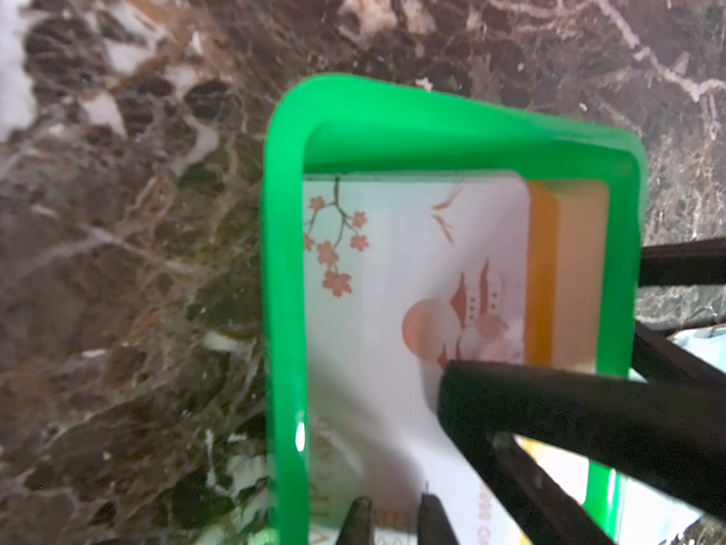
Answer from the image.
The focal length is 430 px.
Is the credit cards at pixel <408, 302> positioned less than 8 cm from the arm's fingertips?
Yes.
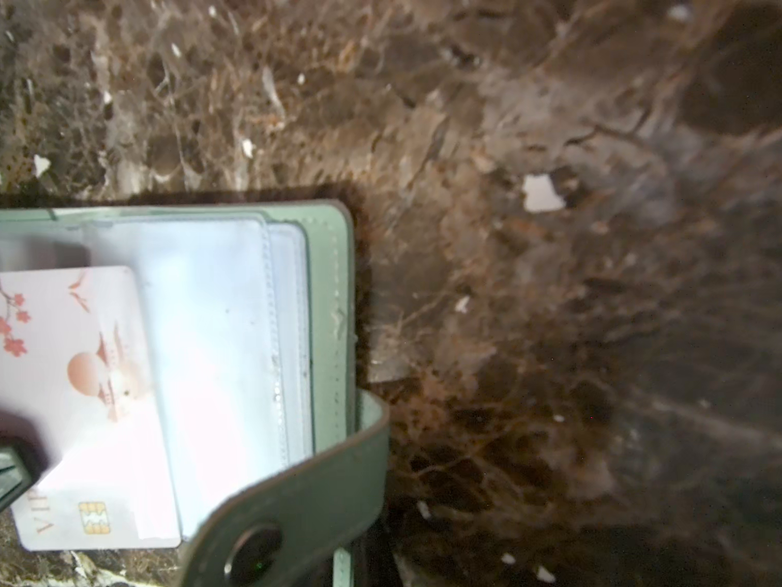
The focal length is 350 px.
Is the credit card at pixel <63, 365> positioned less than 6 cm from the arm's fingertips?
No.
